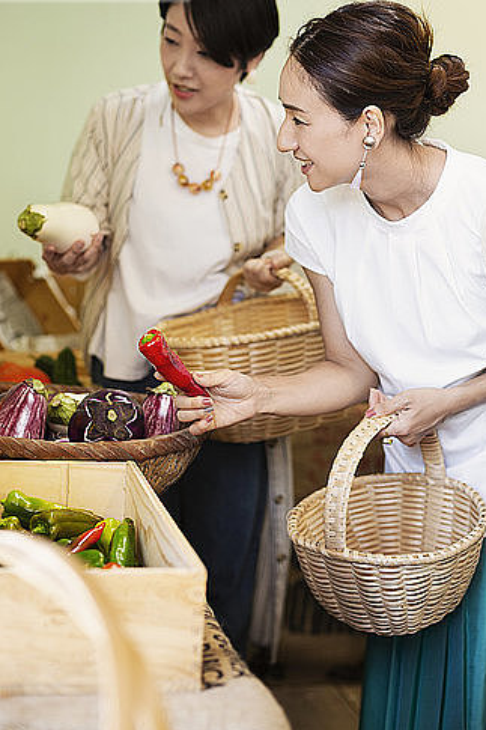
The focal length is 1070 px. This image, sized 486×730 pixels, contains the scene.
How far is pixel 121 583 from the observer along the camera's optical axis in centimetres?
108

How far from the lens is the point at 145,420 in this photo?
1.75m

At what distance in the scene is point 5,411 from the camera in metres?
1.71

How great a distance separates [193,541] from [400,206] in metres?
1.15

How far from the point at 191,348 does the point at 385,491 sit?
1.63ft

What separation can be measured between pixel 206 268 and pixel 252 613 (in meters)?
0.97

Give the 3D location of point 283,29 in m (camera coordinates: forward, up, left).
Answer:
(3.96, 1.24, -0.15)

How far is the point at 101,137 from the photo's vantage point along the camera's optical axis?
251cm

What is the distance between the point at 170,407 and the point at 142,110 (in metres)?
1.03

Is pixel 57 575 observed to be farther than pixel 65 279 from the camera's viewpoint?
No

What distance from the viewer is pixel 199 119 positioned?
251 cm

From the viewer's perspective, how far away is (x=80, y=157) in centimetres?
253

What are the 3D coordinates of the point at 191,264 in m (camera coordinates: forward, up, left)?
(2.50, 0.23, 0.12)

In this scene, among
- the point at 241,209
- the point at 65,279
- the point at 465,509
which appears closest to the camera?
the point at 465,509

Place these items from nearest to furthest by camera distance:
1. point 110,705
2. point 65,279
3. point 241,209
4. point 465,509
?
point 110,705, point 465,509, point 241,209, point 65,279

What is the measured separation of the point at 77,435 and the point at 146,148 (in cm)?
101

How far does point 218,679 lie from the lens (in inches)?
43.9

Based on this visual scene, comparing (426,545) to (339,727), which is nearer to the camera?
(426,545)

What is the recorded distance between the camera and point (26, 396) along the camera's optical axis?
1.72 meters

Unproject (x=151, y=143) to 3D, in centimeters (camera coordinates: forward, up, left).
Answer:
(249, 51, 21)

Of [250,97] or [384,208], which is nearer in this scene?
[384,208]

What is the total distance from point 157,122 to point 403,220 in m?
0.90

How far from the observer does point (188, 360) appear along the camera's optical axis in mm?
2171
